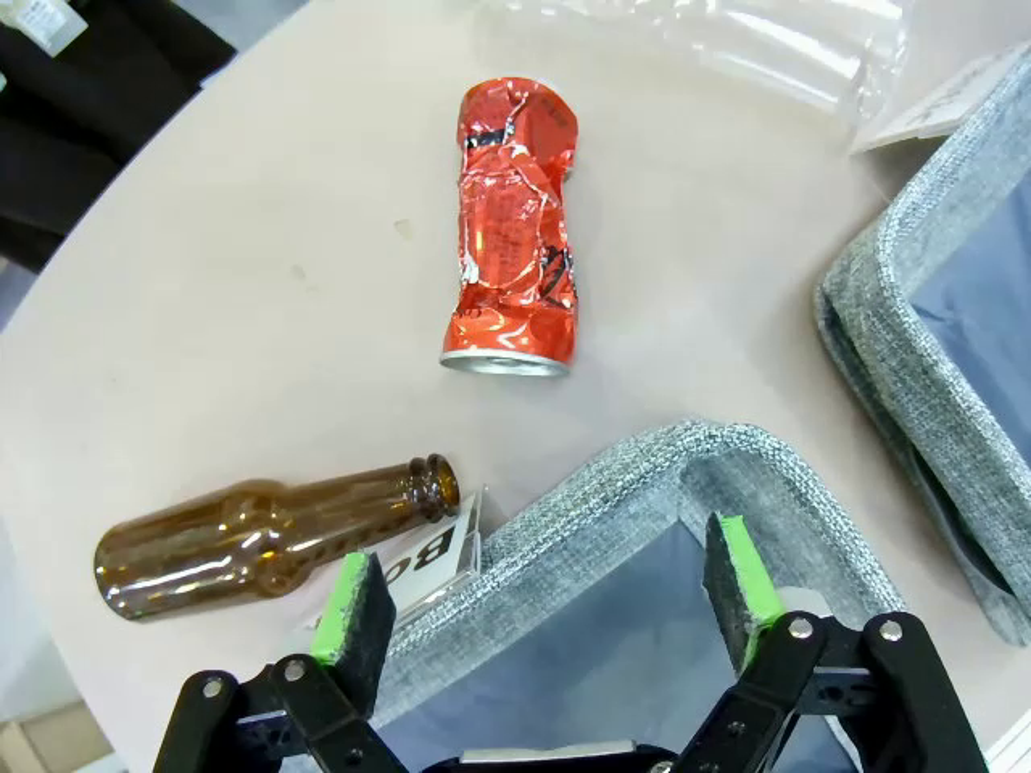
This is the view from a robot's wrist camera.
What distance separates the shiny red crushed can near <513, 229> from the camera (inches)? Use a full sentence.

In camera coordinates, the shiny red crushed can near <513, 229> has a depth of 8.6 inches.

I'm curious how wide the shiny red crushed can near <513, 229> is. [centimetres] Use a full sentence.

In reality, the shiny red crushed can near <513, 229> is 4.3 centimetres wide.

